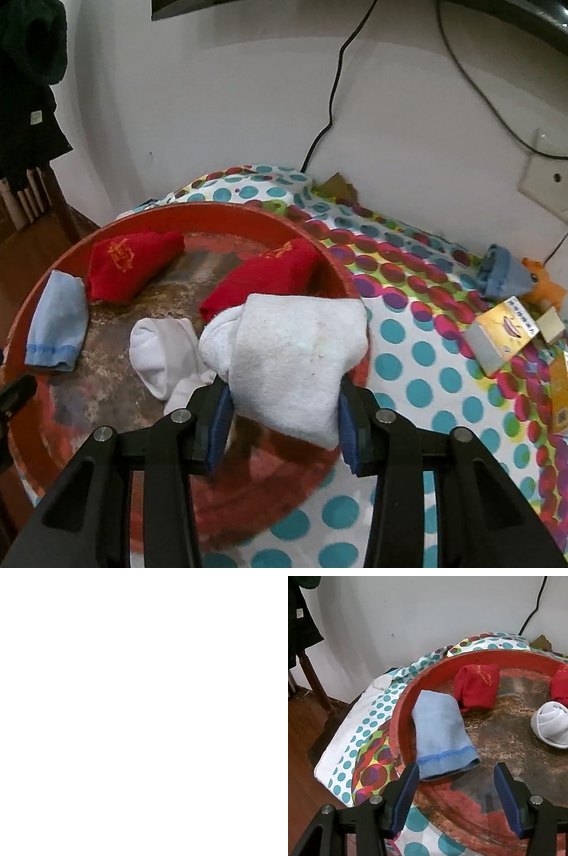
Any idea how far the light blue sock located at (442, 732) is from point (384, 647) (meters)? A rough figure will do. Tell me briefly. Roughly 0.62 m.
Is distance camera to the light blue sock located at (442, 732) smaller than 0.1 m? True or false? false
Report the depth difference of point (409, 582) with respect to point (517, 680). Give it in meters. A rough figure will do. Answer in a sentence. It's 0.16 m farther away.
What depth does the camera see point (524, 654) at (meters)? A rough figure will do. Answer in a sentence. Point (524, 654) sits about 0.28 m away.
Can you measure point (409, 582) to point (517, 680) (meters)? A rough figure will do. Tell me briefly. Close to 0.45 m.
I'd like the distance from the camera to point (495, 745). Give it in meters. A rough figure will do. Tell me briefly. Maybe 0.19 m.
